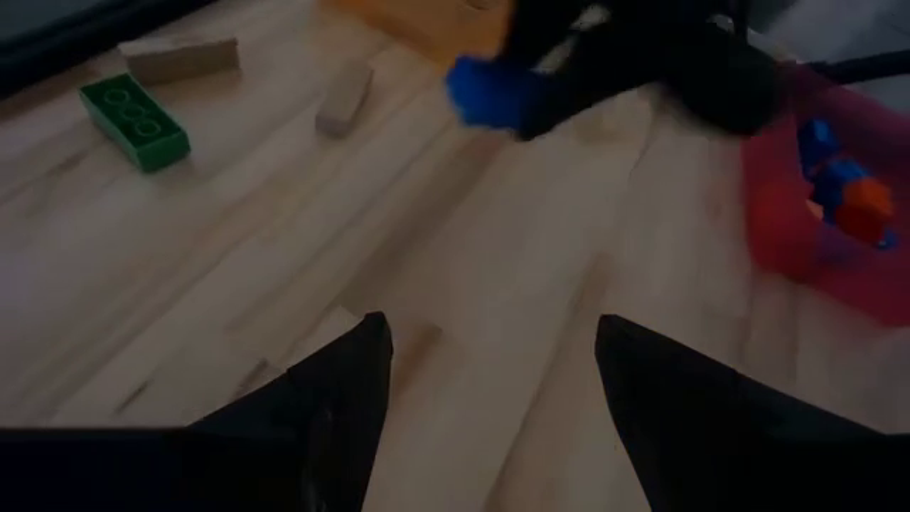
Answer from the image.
In the camera image, does the tan wooden block at (178, 57) fail to be on the gripper's left?
no
Should the camera swing left or right to carry the tan wooden block at (178, 57) away from the centre of the view?
right
